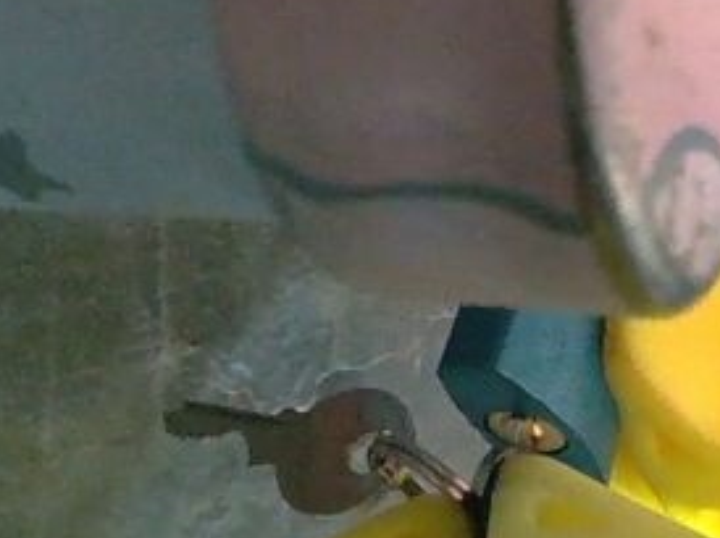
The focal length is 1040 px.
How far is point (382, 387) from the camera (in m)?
0.17
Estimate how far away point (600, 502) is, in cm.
8.5
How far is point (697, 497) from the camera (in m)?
0.10
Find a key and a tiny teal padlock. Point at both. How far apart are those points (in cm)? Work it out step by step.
Key: at (311, 442), depth ≈ 14.7 cm
Tiny teal padlock: at (521, 373), depth ≈ 9.9 cm
Gap in the image plane ≈ 3.5 cm
Depth gap = 14.7 - 9.9 = 4.8 cm
Distance = sqrt(gap in the image plane^2 + depth gap^2) = sqrt(3.5^2 + 4.8^2) = 5.9 cm
